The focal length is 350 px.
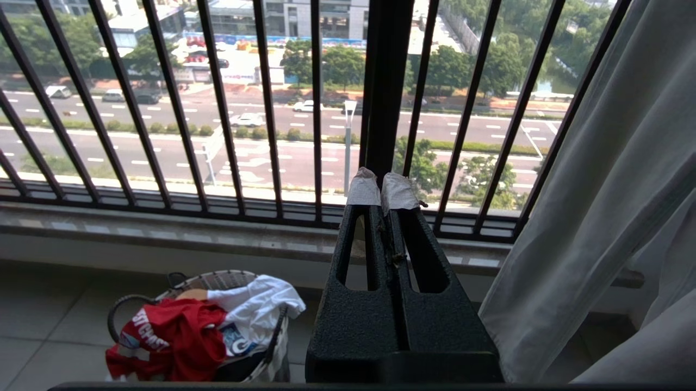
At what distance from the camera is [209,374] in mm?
697

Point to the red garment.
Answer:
(173, 339)

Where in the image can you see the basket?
(274, 347)

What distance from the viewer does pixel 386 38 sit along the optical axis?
2.548 feet

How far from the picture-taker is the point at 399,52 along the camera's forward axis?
80.3 centimetres

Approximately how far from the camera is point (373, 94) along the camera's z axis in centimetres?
84.3

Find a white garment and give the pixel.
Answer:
[250,306]
